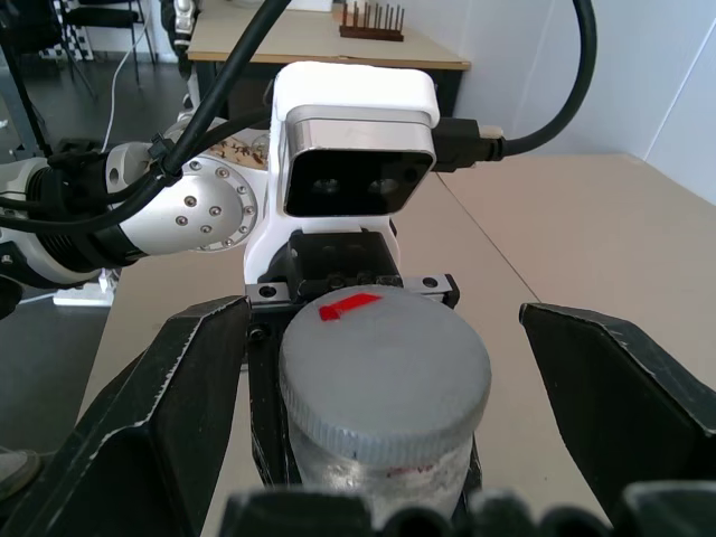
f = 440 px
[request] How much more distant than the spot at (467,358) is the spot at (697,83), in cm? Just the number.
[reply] 57.8
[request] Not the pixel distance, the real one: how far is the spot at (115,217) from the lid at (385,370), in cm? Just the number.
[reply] 13.3
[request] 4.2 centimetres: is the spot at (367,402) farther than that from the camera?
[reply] Yes.
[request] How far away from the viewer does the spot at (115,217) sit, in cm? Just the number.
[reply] 17.0
